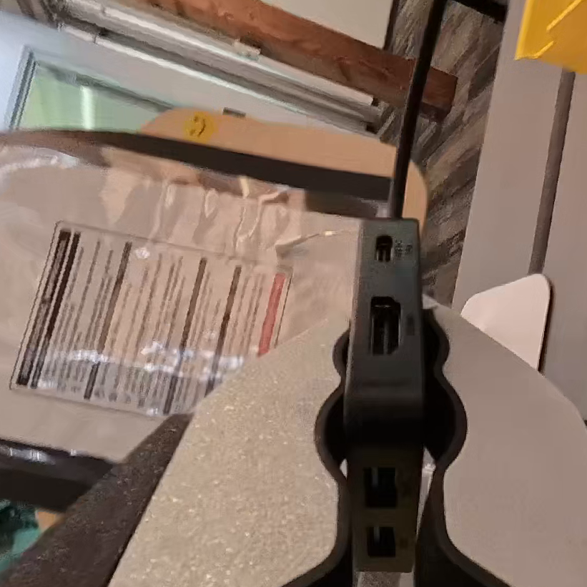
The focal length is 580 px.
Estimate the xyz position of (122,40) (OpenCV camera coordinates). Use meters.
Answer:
(-1.195, -1.847, 4.881)

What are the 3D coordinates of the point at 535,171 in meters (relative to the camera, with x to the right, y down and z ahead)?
(0.231, -0.113, 0.525)

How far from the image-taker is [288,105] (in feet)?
14.610

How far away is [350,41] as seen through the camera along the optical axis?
10.073ft

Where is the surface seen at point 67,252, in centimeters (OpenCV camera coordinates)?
(-15.8, -2.6, 46.7)

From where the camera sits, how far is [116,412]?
43.4 cm

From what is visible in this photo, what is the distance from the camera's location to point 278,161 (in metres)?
0.461

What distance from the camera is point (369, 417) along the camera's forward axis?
0.092m

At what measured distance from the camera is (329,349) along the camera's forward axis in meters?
0.112

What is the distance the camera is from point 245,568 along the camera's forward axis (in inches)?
2.69

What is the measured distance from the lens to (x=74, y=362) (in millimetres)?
447

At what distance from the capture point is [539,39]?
38.0 cm
